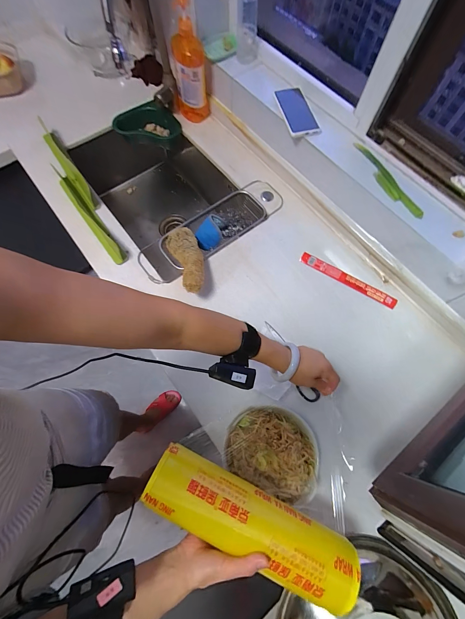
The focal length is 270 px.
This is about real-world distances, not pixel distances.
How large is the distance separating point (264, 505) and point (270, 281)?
46.1cm

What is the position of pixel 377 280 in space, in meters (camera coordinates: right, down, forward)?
(0.365, -0.074, 0.691)

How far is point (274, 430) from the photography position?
1.696 feet

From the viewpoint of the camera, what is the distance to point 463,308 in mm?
591

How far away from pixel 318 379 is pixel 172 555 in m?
0.344

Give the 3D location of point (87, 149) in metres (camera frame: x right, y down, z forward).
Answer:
(-0.469, -0.518, 0.885)

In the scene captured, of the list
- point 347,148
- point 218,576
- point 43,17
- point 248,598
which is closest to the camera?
point 218,576

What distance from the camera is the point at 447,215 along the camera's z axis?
578 mm

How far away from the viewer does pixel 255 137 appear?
0.788 meters

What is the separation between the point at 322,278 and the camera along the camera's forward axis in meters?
0.692

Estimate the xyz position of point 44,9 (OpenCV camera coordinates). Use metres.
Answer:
(-0.553, -0.884, 0.808)

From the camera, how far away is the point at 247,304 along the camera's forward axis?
67.4 cm

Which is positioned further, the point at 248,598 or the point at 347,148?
the point at 248,598

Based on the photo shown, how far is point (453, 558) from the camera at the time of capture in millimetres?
265

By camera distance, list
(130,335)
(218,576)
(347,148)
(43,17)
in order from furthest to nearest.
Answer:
(43,17) → (347,148) → (218,576) → (130,335)

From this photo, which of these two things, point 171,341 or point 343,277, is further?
point 343,277

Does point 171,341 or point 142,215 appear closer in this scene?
point 171,341

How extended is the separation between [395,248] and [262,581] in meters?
1.365

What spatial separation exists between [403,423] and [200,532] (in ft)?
1.471

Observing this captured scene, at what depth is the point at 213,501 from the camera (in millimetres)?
382

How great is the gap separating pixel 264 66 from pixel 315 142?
0.264m

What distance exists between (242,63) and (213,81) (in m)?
0.090

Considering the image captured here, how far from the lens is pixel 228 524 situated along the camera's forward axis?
0.398 metres
